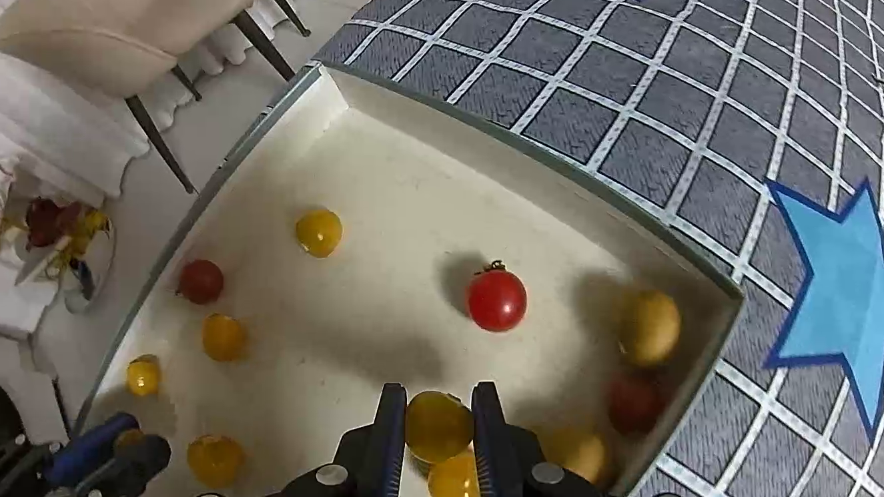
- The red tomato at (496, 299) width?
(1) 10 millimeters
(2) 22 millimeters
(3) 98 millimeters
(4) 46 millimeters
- 2
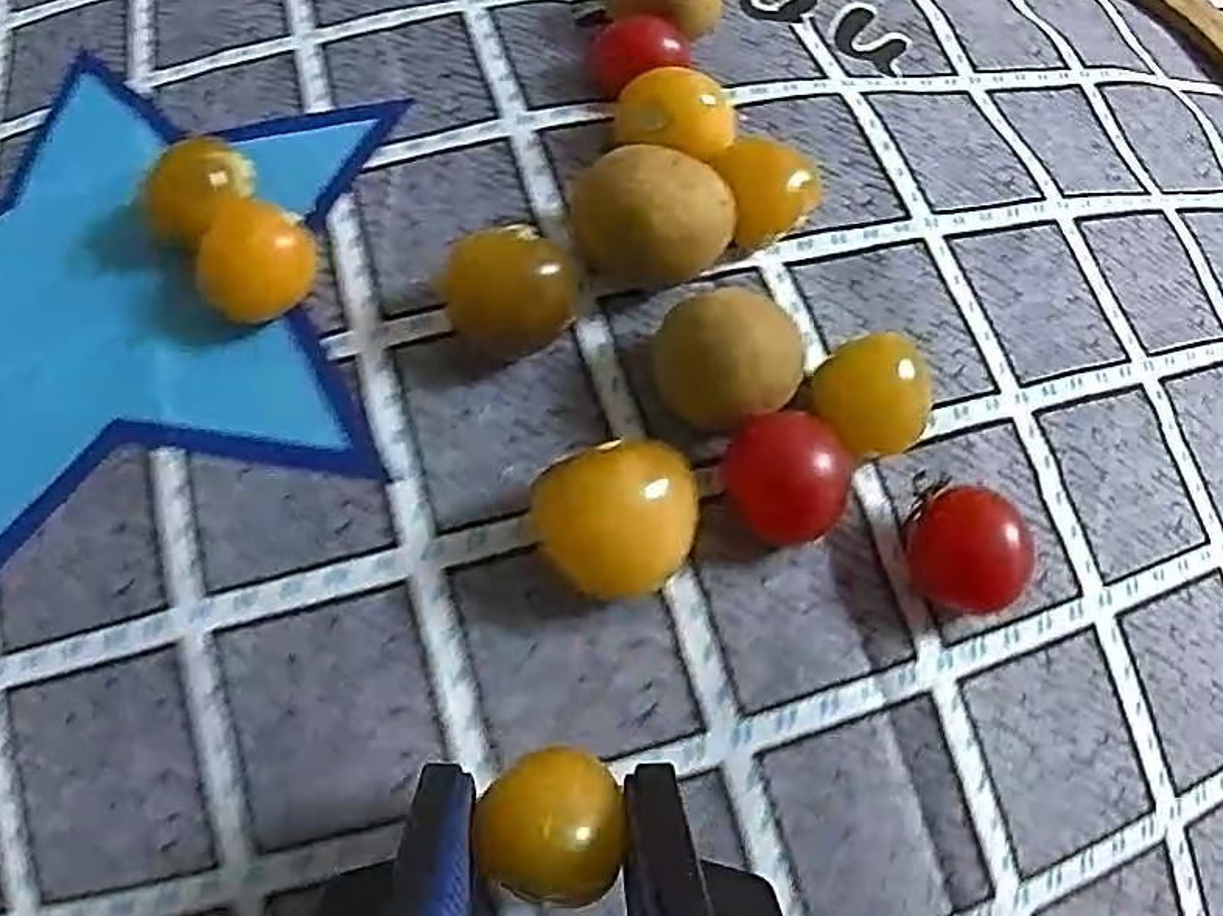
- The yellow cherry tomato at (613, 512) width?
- 24 millimeters
